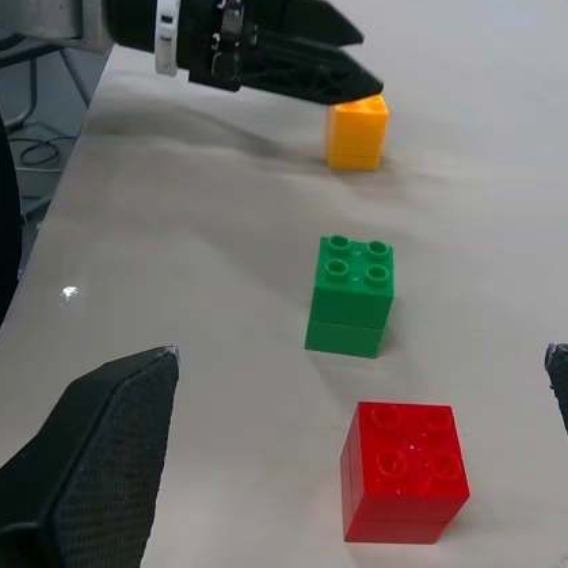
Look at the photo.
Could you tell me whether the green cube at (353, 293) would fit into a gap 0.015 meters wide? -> nope
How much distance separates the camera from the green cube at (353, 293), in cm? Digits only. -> 20.6
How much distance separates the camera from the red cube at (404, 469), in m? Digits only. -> 0.152
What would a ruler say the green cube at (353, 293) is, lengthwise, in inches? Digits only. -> 1.8
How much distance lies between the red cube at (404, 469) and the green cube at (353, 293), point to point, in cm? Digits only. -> 7.5
